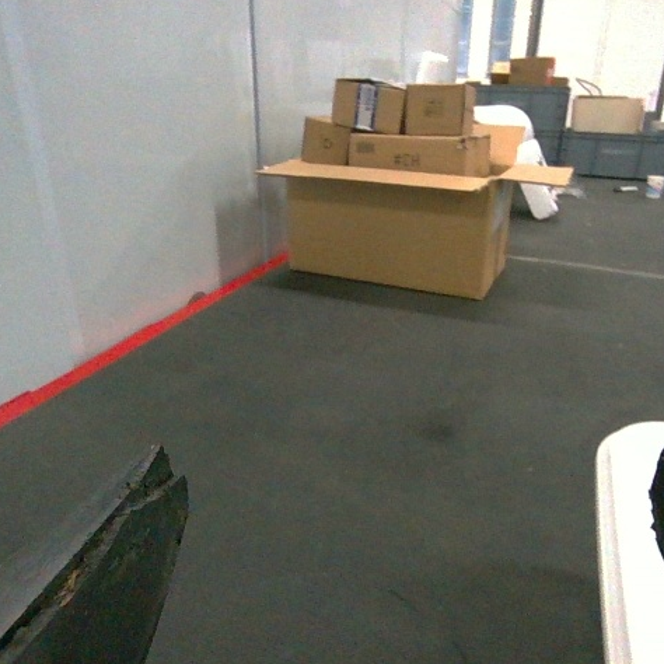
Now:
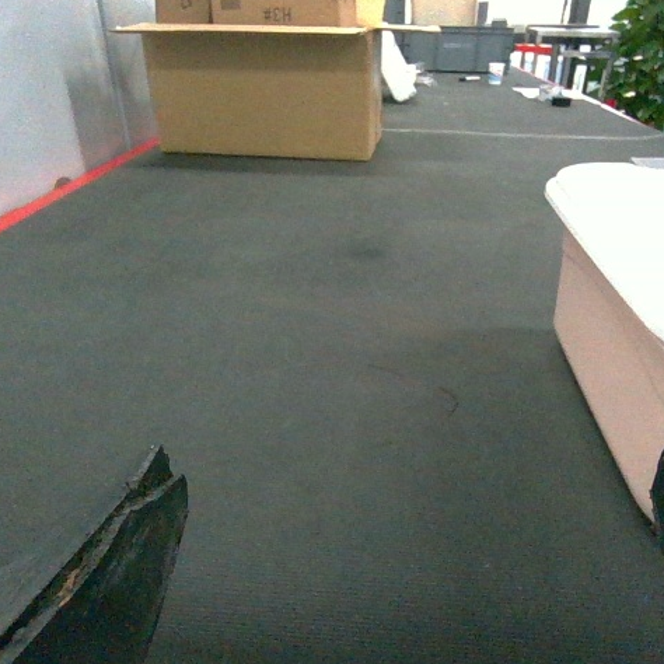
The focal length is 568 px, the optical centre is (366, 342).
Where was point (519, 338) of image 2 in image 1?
[563, 587]
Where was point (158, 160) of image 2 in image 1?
[283, 279]
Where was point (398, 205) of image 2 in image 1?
[493, 365]
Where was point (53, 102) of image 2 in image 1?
[200, 231]
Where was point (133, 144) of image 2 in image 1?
[270, 257]
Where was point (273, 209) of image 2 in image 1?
[368, 355]
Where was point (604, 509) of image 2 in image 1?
out of view
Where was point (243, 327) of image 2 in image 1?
[288, 511]
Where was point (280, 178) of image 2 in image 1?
[387, 315]
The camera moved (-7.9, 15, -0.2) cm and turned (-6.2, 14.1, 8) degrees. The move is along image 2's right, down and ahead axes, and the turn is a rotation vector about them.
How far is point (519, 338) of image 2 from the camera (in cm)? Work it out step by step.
Same point in image 1: (563, 587)
Lens distortion: small
With the camera's turn undone = (563, 587) rotated by (6.2, -14.1, -8) degrees = (437, 488)
Disparity in y = 488 − 338 = 150 px
Pixels from centre = 488 − 342 = 146 px
Depth = (focal length × move down − pixels from centre × move ahead) ÷ disparity = (568 × 15 − 146 × (-0.2)) ÷ 150 = (8520 − (-29.2)) ÷ 150 = 8549.2 ÷ 150 = 57.0 cm
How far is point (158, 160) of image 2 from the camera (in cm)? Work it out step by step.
Same point in image 1: (283, 279)
Lens distortion: small
With the camera's turn undone = (283, 279) rotated by (6.2, -14.1, -8) degrees = (116, 232)
Disparity in y = 232 − 160 = 72 px
Pixels from centre = 232 − 342 = -110 px
Depth = (focal length × move down − pixels from centre × move ahead) ÷ disparity = (568 × 15 − (-110) × (-0.2)) ÷ 72 = (8520 − 22) ÷ 72 = 8498 ÷ 72 = 118.0 cm
